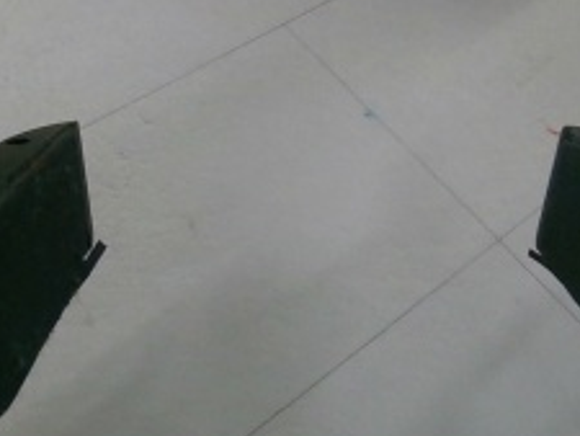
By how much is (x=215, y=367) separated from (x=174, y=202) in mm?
44

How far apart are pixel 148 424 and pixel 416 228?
80 mm

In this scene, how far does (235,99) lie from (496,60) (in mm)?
82

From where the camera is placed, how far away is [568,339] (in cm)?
13.4

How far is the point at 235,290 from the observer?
0.444 feet

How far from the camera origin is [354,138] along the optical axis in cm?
15.8

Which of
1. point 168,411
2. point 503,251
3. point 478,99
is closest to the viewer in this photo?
point 168,411

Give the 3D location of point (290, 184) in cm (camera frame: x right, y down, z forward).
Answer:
(0.0, -0.9, 15.0)

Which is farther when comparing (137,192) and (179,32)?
(179,32)

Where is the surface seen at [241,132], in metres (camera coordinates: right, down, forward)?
(-0.014, -0.024, 0.157)

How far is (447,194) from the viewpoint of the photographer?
0.495 feet

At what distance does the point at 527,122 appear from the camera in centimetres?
16.4

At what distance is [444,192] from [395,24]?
0.205 ft

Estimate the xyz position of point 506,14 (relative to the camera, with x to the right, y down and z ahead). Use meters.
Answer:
(0.071, -0.067, 0.184)

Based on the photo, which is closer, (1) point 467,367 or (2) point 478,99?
(1) point 467,367

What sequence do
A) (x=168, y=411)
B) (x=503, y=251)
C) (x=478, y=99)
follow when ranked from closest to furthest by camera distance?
(x=168, y=411)
(x=503, y=251)
(x=478, y=99)

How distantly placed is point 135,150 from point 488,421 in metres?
0.11

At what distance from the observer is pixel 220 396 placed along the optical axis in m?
0.12

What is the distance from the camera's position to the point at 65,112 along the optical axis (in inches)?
6.20

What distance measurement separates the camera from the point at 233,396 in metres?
0.12

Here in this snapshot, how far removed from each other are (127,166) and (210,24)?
5.7 cm

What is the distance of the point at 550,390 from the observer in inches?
5.03

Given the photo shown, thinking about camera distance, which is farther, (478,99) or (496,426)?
(478,99)
